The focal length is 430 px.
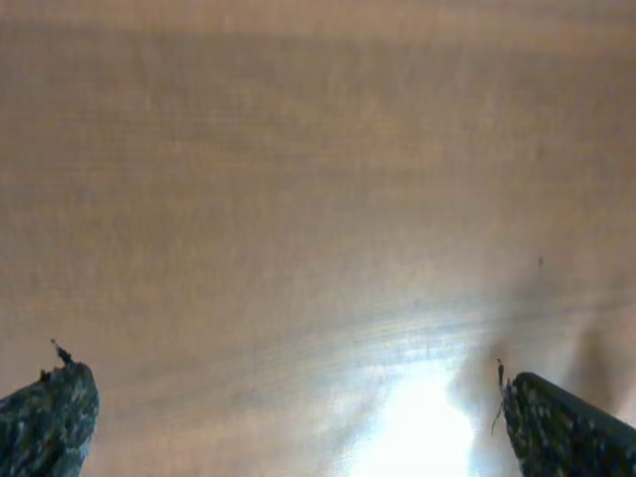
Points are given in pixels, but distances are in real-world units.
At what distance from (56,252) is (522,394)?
10.96 inches

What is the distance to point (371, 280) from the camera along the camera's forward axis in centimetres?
34.9

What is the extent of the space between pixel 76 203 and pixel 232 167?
0.346 ft

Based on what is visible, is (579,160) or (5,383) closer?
(5,383)

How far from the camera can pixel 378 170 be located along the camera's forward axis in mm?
352

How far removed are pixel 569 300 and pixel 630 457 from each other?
41.3 centimetres

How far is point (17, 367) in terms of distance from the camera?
0.864 feet

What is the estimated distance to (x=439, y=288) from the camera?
1.218ft

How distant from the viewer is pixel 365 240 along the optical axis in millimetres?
348

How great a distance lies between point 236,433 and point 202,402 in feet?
0.12

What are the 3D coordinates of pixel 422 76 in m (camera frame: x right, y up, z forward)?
(0.089, 0.139, 0.368)

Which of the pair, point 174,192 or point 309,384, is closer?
point 174,192

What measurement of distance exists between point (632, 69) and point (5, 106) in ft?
1.88

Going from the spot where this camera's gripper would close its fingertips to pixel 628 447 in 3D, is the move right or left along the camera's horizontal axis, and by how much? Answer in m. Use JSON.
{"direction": "right", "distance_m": 0.049}

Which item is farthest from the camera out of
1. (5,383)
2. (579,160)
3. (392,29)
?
(579,160)

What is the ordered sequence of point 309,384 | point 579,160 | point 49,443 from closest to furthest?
point 49,443 → point 309,384 → point 579,160

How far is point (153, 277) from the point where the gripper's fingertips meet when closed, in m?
0.23

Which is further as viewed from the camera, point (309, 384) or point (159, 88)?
point (309, 384)

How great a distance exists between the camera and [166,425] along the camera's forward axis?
293mm

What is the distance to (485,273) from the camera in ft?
1.27

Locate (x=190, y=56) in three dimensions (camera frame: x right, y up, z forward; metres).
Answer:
(-0.090, 0.129, 0.302)

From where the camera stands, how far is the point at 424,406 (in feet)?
1.20

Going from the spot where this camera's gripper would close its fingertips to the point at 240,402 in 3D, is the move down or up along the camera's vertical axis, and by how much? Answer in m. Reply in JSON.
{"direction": "down", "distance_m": 0.085}

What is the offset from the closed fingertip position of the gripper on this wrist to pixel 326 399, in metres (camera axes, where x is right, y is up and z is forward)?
(0.009, -0.092, 0.240)

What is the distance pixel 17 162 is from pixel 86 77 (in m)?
0.07

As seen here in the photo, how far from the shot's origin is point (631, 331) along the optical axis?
1.490ft

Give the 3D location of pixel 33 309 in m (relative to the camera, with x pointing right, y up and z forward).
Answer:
(-0.180, -0.045, 0.267)
